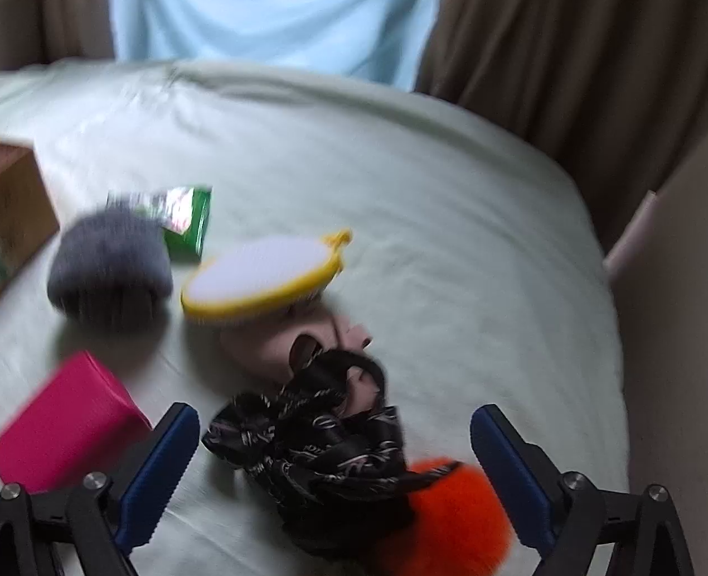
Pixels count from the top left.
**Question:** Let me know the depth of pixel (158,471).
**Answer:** Somewhere near 2.7 inches.

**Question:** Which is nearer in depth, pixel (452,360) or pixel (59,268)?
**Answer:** Pixel (59,268).

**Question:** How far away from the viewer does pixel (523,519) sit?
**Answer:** Close to 2.5 inches.

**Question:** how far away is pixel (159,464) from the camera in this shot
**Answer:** Looks like 2.7 inches.

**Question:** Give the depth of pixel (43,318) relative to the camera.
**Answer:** Its depth is about 7.1 inches.

